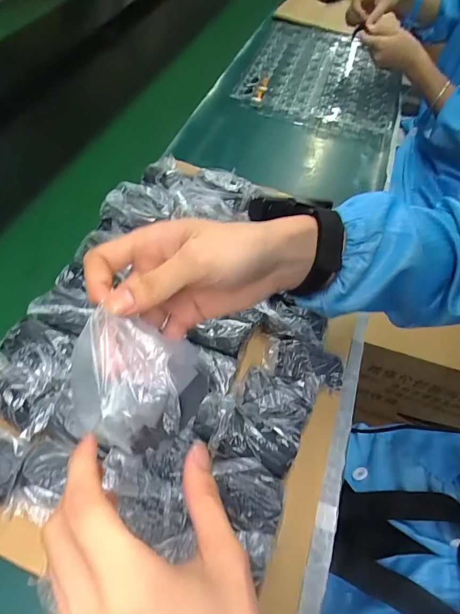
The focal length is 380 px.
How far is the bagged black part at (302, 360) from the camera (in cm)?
41.0
